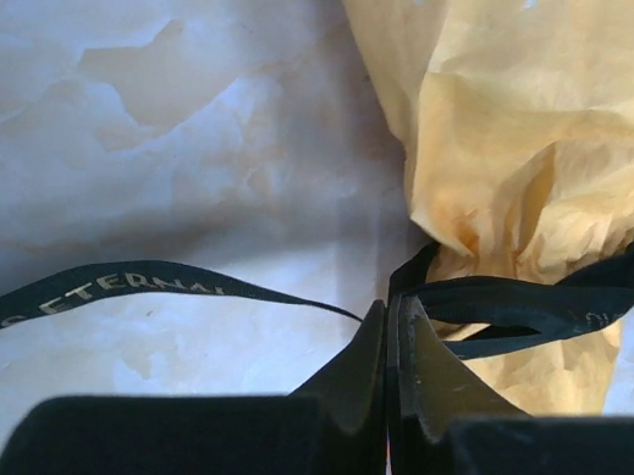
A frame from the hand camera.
- Distance, the spot at <11, 299> to the spot at <281, 114> in cm?
- 10.3 cm
- Check whether the distance from the camera to the spot at <227, 171> exceeds 10 cm. Answer yes or no.
- yes
- Compute the depth of the spot at <11, 299> in camera coordinates. [cm]
- 17.8 cm
